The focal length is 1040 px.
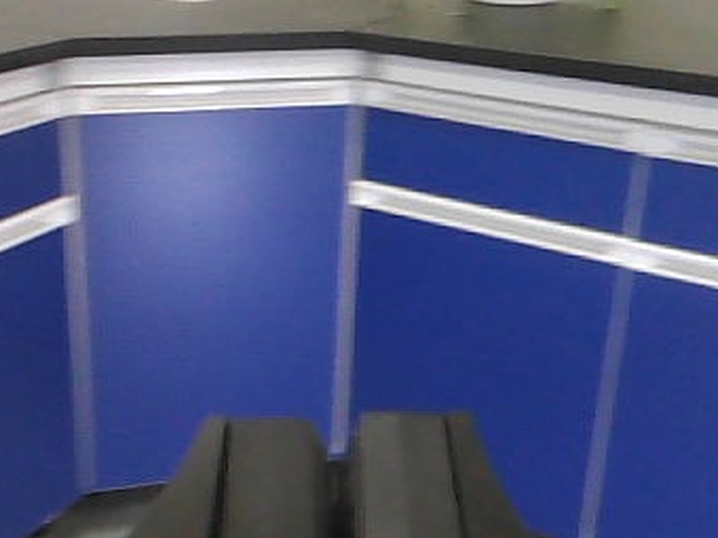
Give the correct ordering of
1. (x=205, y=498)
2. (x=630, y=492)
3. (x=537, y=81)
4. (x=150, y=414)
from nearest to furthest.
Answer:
(x=205, y=498), (x=537, y=81), (x=630, y=492), (x=150, y=414)

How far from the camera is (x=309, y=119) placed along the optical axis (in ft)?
4.59

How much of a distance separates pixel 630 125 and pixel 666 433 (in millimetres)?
389

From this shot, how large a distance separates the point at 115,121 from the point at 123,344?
0.32m

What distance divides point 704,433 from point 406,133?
526 mm

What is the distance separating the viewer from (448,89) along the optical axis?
132.3 cm

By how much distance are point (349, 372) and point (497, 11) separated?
0.57m

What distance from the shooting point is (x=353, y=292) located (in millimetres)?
1495

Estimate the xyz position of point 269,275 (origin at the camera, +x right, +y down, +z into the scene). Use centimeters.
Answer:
(-12.6, 0.9, 146.1)

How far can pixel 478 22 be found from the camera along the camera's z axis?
1.41 meters

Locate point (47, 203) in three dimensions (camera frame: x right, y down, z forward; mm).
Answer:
(-386, -81, 1284)

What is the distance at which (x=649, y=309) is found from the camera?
127.4 centimetres

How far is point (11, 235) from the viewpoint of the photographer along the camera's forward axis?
124.1cm

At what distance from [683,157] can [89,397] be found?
2.735 feet

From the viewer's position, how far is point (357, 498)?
3.94 inches

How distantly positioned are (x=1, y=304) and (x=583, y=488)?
30.77 inches

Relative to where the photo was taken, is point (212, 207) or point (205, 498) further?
point (212, 207)

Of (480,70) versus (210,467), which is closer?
(210,467)

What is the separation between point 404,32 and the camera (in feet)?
4.42

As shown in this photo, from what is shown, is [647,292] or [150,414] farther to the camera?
[150,414]

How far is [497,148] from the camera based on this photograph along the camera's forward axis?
1.31 m

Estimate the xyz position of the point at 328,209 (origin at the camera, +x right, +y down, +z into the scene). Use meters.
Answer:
(-0.043, -0.082, 1.449)

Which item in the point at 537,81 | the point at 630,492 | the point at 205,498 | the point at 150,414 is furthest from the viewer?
the point at 150,414
